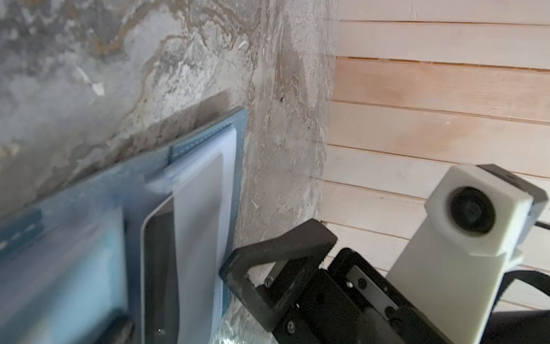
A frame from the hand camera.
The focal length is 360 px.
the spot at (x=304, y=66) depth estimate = 29.6 centimeters
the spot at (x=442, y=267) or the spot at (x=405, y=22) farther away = the spot at (x=405, y=22)
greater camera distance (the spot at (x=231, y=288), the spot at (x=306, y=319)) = the spot at (x=306, y=319)
